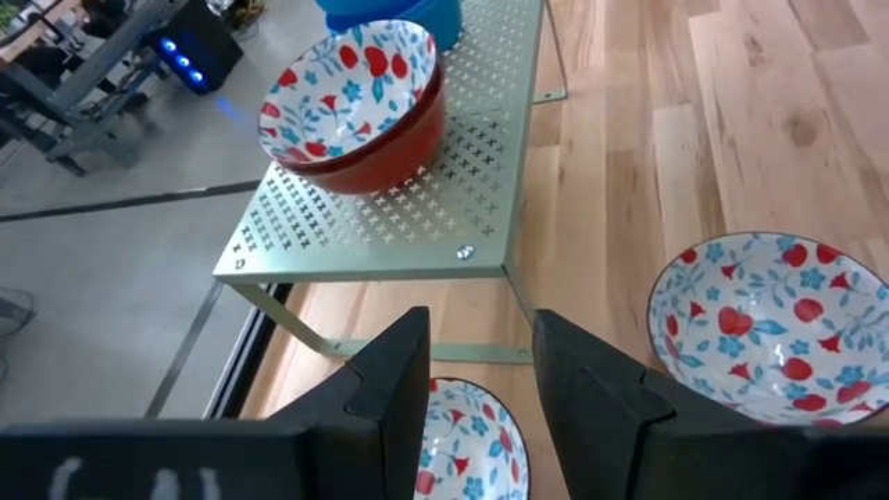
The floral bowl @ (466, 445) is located 22.4 centimetres from the end effector's fingertips.
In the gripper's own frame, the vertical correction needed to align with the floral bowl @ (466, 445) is 17.0 centimetres down.
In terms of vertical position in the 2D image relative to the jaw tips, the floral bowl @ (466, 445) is further down.
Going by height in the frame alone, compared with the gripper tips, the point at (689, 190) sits higher.
